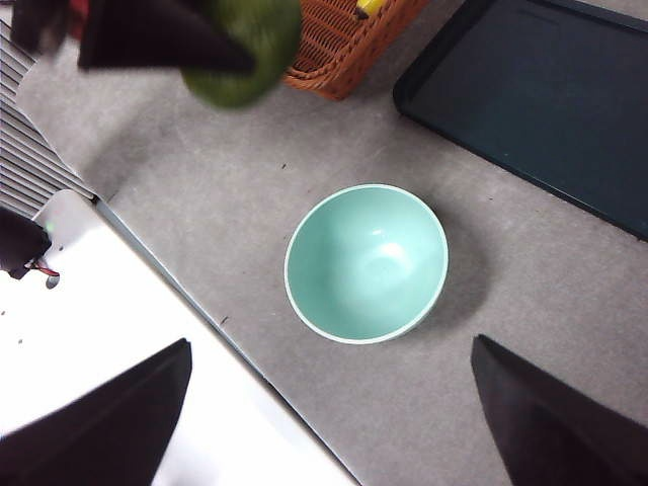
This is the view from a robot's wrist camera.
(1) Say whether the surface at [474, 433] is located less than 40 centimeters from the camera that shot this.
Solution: yes
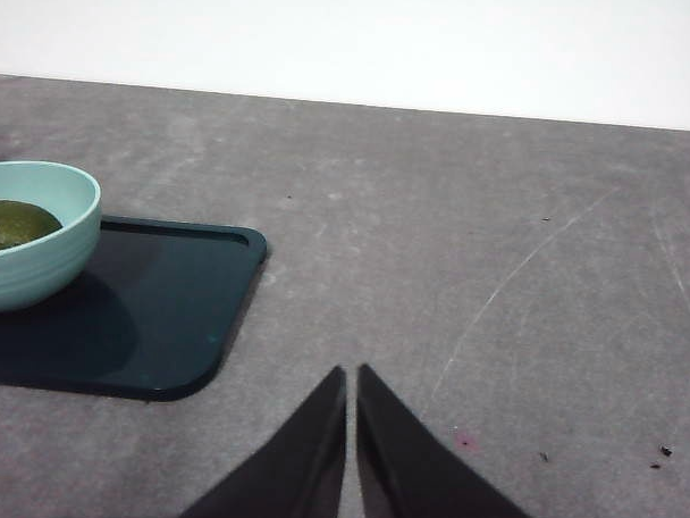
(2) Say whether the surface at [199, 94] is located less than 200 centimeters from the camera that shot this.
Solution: yes
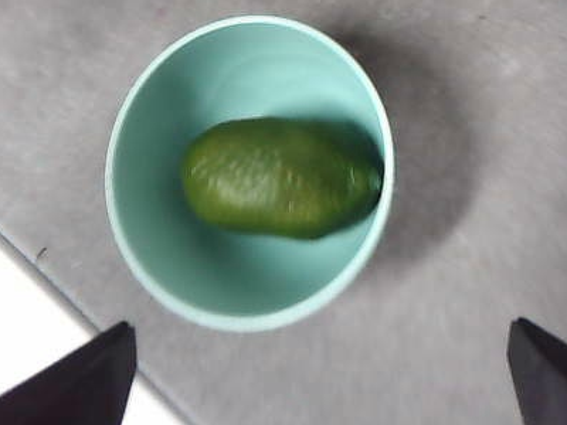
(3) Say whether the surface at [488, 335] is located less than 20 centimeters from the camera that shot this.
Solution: no
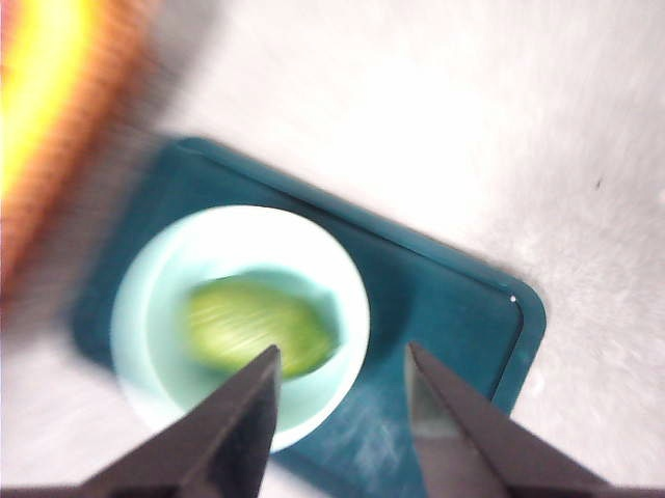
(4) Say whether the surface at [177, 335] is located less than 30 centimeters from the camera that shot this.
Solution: yes
